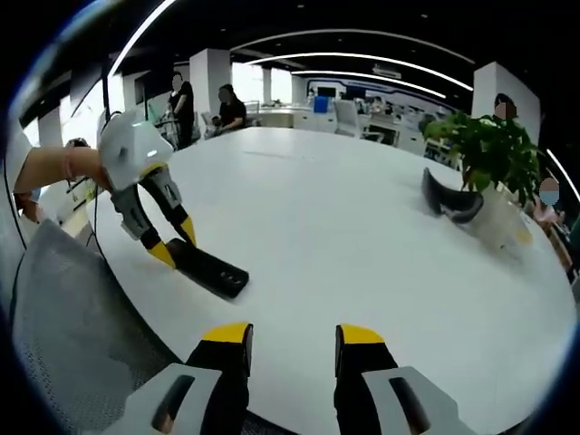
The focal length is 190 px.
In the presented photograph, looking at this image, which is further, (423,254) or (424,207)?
(424,207)

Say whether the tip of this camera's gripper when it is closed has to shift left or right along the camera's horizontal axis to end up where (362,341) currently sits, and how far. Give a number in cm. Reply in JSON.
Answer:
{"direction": "right", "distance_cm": 2.5}

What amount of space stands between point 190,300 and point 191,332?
0.04m

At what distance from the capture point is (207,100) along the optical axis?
220.2cm

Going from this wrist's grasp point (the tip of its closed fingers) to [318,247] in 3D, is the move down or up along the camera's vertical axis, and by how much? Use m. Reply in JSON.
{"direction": "up", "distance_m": 0.032}

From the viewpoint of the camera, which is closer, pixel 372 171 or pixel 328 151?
pixel 372 171

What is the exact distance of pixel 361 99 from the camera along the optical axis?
3.08m

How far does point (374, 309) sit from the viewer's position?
7.54 inches

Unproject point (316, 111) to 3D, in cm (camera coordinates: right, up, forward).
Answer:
(38.3, 178.2, 243.0)

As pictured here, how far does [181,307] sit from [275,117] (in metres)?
2.91

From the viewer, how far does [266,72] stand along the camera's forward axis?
128.49 inches

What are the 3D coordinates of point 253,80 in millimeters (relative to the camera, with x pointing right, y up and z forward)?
(-809, 3266, 3116)

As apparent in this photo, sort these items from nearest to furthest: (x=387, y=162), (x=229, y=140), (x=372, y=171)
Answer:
1. (x=372, y=171)
2. (x=387, y=162)
3. (x=229, y=140)

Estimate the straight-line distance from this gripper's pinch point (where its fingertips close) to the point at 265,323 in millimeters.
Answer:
77

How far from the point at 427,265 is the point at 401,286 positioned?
0.244 ft

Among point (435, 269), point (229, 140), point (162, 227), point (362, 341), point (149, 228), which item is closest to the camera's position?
point (362, 341)

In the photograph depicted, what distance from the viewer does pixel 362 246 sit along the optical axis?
10.70 inches

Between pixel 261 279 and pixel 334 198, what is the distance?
238 mm

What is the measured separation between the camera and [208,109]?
2288 mm

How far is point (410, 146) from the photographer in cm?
172.8

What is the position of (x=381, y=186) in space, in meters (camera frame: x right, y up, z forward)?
(0.230, 0.116, 0.441)

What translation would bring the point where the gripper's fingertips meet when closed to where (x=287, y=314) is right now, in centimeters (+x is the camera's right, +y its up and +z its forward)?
(-1.5, -3.2, 6.4)

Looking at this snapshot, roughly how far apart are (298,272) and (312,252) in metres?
0.04

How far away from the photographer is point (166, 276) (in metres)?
0.22

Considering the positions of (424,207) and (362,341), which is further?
(424,207)

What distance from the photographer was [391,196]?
0.40 m

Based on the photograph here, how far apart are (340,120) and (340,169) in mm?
1617
